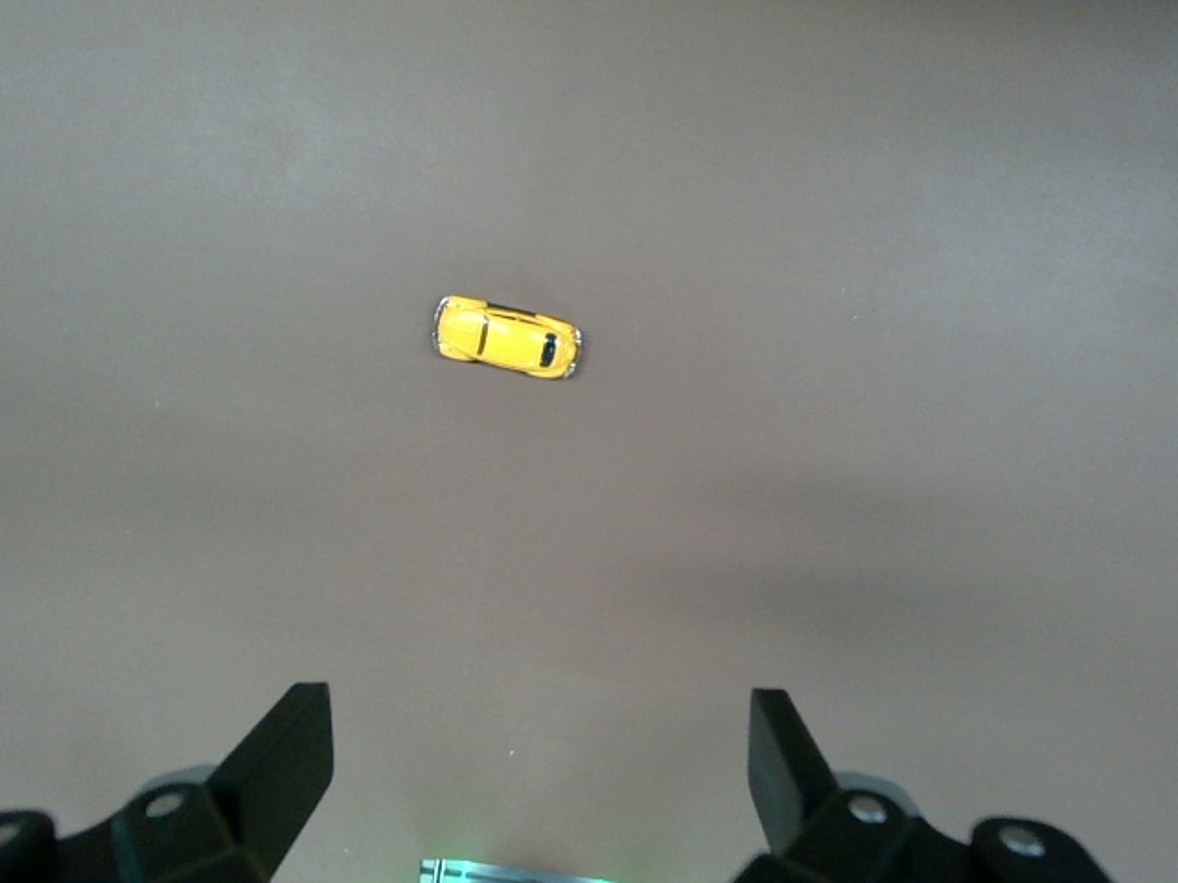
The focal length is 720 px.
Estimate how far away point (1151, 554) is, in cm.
60.2
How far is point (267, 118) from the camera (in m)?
0.526
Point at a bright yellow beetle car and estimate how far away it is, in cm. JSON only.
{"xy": [538, 344], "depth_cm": 53.0}
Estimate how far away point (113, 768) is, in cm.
63.5
